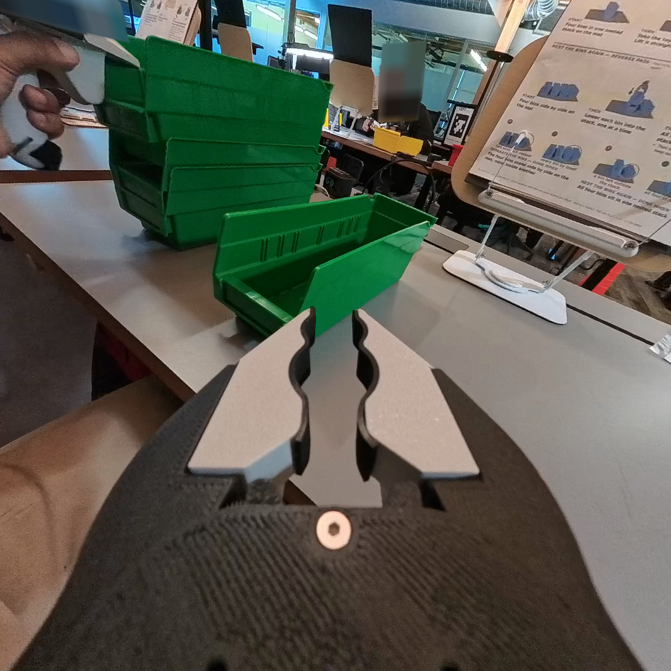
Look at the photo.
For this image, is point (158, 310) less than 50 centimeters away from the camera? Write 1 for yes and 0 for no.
1
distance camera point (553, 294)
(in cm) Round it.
~56 centimeters
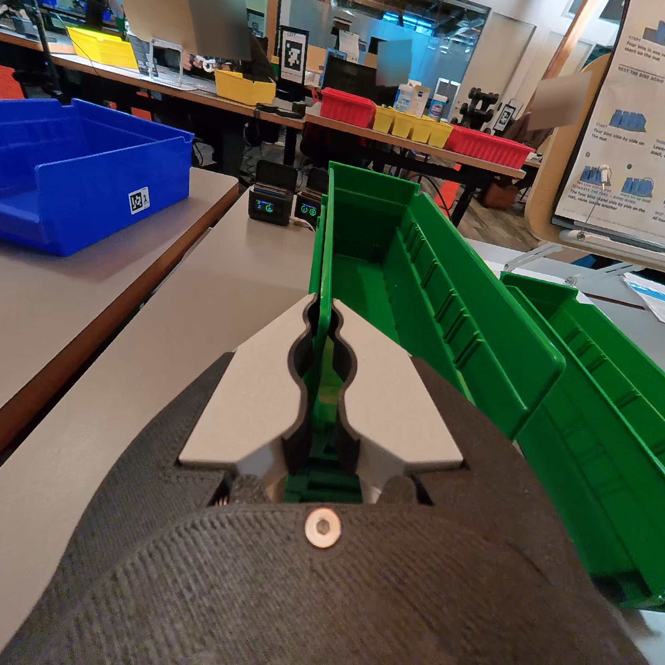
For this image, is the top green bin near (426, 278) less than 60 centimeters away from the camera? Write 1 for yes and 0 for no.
1
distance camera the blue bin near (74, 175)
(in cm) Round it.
~31 centimeters
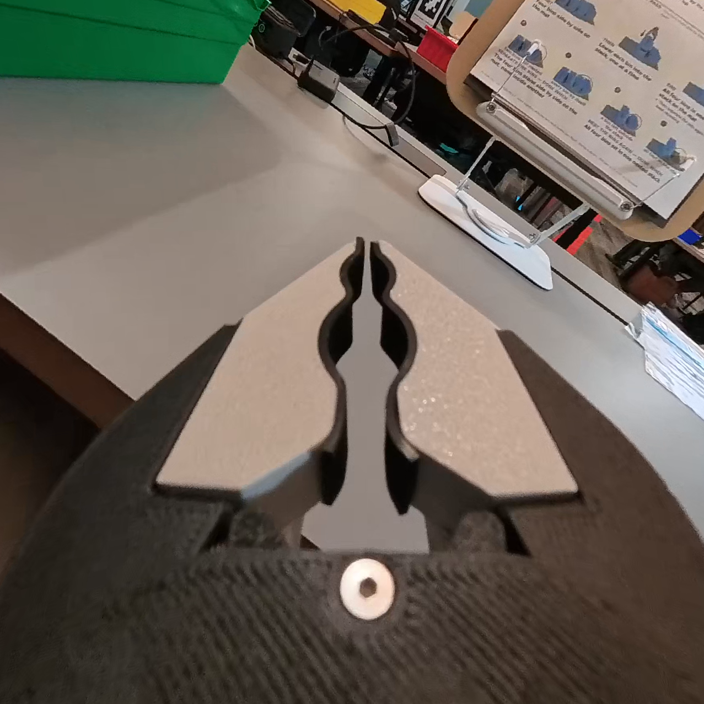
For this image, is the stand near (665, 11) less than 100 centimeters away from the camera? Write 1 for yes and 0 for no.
1
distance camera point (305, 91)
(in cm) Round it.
~63 centimeters
